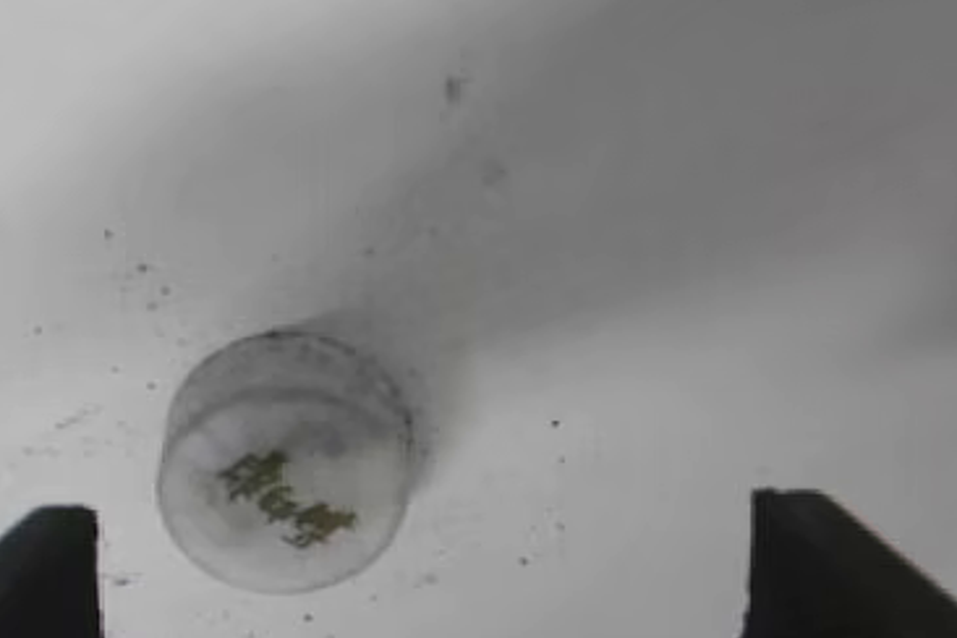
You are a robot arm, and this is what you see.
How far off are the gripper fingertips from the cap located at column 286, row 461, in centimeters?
about 2.9 centimeters
